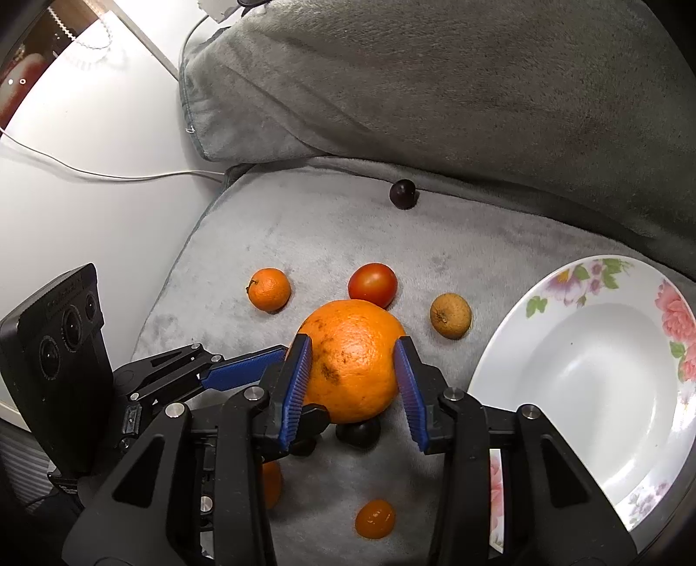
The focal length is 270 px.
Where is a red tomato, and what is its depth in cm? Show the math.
Pixel: (373, 284)
Endpoints: (351, 276), (396, 290)
Apparent span = √((396 − 351)² + (290 − 276)²) = 47 px
Physical span ≈ 3.1 cm
Depth = focal length × physical span ÷ apparent span = 270 × 3.1 ÷ 47 = 17.8 cm
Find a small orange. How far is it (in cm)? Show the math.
Pixel: (269, 285)
Endpoints: (259, 309), (279, 270)
Apparent span = √((279 − 259)² + (309 − 270)²) = 44 px
Physical span ≈ 3.6 cm
Depth = focal length × physical span ÷ apparent span = 270 × 3.6 ÷ 44 = 22.1 cm
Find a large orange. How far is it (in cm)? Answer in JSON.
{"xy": [353, 335], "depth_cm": 12.6}
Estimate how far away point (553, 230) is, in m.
0.152
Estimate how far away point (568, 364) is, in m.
0.112
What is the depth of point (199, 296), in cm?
28.6
